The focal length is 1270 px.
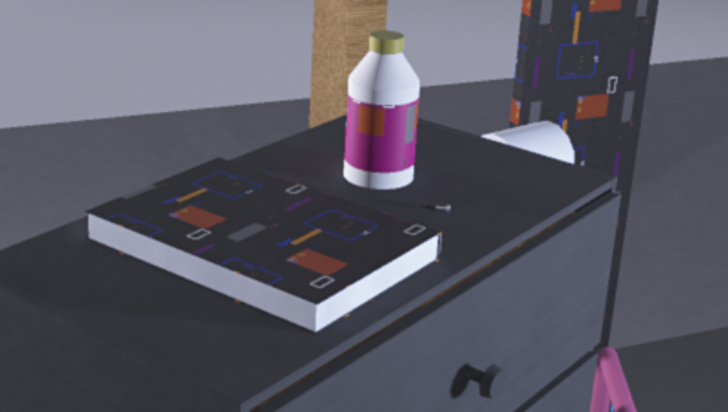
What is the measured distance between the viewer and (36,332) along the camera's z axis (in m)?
0.91

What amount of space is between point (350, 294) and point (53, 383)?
0.23m

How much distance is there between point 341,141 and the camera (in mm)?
1231

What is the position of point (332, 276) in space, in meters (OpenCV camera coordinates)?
(-0.022, 0.051, 0.912)

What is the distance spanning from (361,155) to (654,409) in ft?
3.76

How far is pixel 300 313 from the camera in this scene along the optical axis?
2.913 feet

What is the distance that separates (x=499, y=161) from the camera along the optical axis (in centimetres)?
120.2

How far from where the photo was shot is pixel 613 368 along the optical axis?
5.388 feet

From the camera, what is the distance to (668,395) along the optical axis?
2134mm

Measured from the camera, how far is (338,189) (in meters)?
1.12

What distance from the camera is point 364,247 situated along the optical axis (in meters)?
0.96

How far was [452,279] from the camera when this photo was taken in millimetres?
978

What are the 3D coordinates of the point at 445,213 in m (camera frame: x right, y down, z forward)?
(0.069, 0.006, 1.085)

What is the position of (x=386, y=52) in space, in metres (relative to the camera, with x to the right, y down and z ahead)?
(0.019, -0.132, 1.093)
